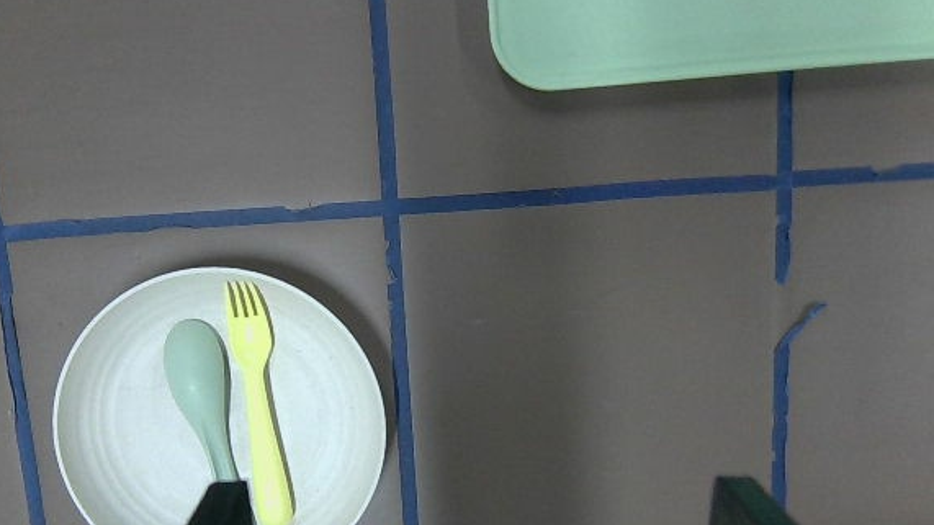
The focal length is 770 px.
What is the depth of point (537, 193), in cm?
46.7
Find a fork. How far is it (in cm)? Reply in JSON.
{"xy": [244, 305], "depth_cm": 47.2}
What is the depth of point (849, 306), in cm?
48.0
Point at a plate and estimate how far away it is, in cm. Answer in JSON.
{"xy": [133, 460], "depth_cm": 49.2}
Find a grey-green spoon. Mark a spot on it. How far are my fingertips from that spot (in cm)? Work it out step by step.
Where the fingertips would meet: at (479, 500), depth: about 15.9 cm
Grey-green spoon: at (193, 354), depth: about 47.9 cm
Ahead = object depth - fingertip depth = 47.9 - 15.9 = 32.0 cm
Right of the fingertips: about -15.6 cm
Down from the fingertips: about -1.4 cm
Distance = sqrt(ahead^2 + right^2 + down^2) = sqrt(32.0^2 + (-15.6)^2 + (-1.4)^2) = 35.6 cm
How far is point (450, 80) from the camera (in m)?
0.456
